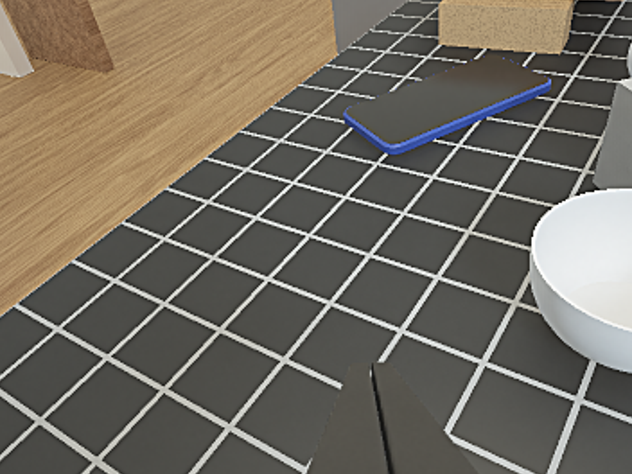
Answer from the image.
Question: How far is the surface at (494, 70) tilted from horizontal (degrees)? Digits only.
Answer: 0

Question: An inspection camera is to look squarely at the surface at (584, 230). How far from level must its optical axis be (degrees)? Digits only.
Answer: 16

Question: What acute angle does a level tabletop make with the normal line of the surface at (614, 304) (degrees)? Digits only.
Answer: 90

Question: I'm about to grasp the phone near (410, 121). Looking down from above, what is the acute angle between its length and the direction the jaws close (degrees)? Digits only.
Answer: 28

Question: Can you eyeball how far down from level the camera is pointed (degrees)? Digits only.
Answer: 39

